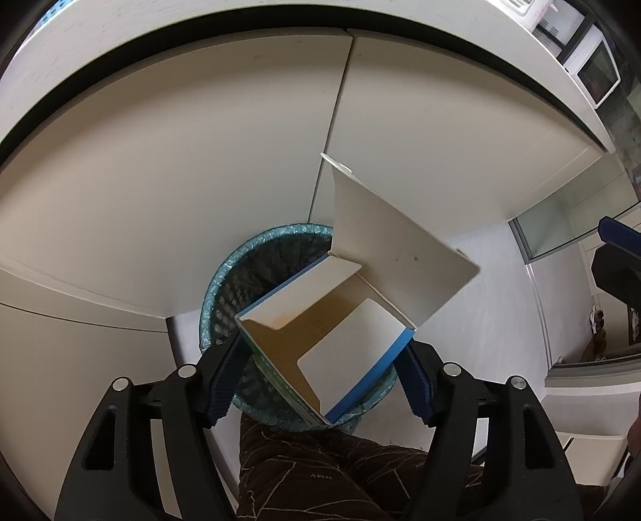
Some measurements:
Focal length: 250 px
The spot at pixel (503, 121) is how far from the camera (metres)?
Roughly 0.173 m.
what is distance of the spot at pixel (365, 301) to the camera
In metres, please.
Roughly 0.098 m from the viewpoint.
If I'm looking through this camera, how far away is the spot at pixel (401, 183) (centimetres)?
Depth: 27.2 cm.
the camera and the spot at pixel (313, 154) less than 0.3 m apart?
Yes
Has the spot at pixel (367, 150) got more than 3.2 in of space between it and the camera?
Yes
